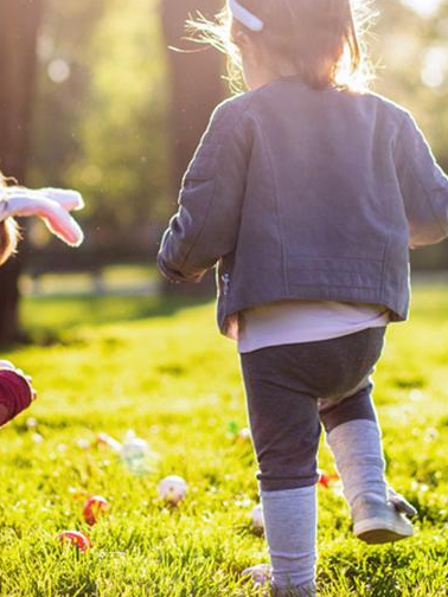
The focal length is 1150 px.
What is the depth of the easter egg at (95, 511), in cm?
379.3
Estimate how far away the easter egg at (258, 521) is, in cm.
371.9
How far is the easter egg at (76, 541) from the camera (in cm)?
335.9
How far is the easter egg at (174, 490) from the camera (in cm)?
403.1
